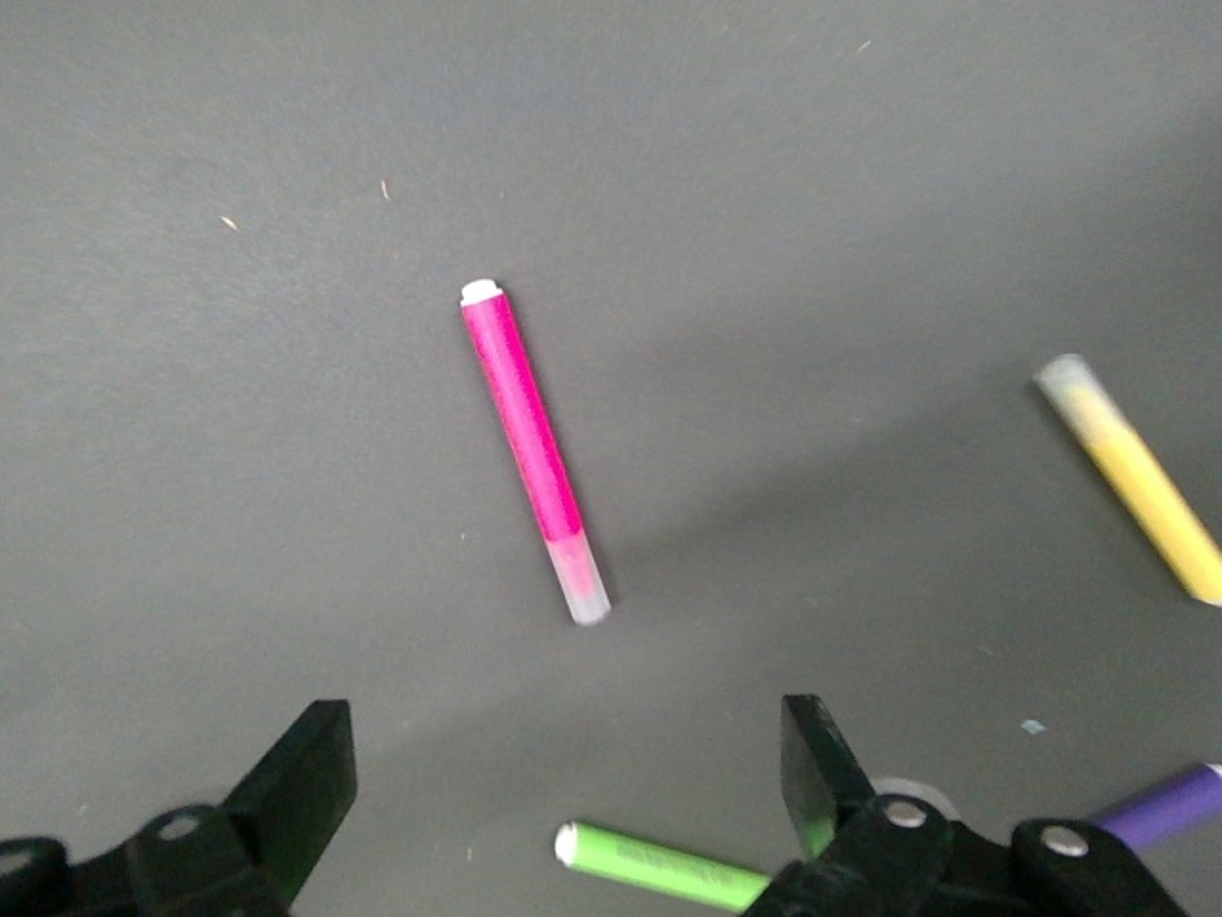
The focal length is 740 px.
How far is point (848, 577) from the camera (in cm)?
30.4
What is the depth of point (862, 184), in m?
0.268
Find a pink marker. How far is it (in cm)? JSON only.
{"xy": [529, 447], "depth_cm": 27.3}
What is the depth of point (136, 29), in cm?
24.0
